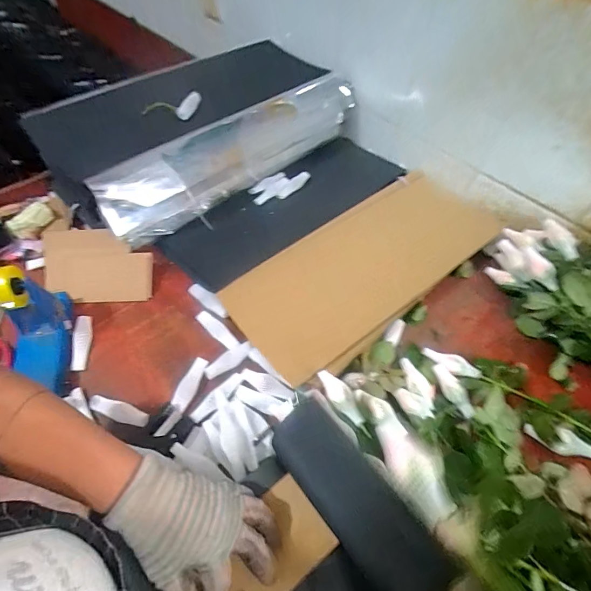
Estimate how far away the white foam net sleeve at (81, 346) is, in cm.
56.8
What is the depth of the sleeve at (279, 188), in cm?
79.1
